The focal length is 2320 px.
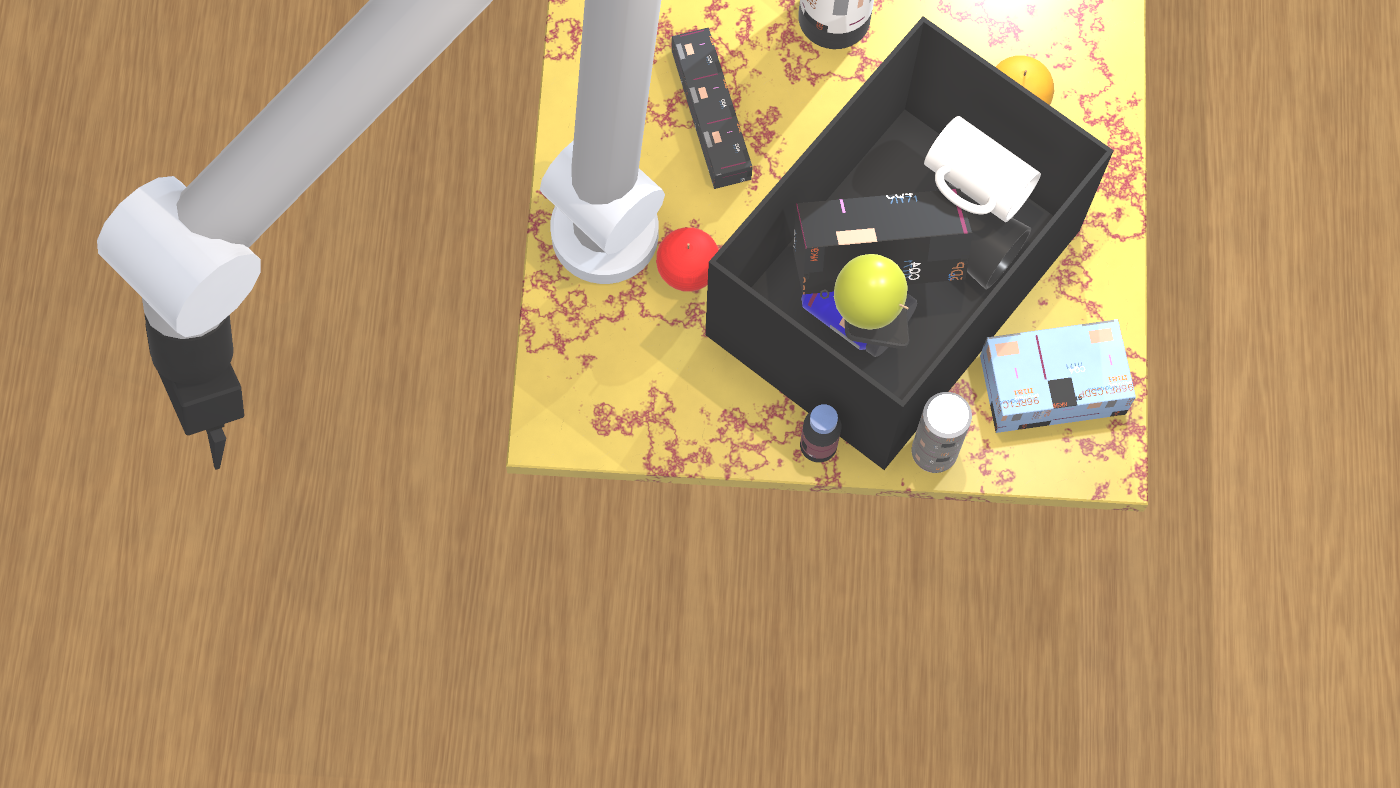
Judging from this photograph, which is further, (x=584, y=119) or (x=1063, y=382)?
(x=1063, y=382)

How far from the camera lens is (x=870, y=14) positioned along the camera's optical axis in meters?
2.78

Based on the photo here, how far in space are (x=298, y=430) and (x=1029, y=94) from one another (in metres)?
1.45

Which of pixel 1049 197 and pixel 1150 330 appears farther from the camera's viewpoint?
pixel 1150 330

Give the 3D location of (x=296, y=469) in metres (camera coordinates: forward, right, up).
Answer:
(3.530, -0.613, -0.115)

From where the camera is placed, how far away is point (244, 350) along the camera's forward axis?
141.44 inches

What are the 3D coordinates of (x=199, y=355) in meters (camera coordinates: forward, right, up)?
(2.074, -0.447, 0.034)

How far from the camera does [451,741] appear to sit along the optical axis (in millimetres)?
3396

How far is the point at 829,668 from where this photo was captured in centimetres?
344.0

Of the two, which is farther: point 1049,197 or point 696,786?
point 696,786

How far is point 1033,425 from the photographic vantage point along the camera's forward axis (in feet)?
8.67

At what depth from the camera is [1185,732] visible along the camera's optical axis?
3.42 m

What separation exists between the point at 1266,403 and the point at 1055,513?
0.38 m

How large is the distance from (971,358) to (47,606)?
155.5cm

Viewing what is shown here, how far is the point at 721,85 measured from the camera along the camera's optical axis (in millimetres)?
2746

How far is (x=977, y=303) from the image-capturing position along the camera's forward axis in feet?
8.85

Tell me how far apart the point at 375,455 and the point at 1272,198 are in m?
1.47
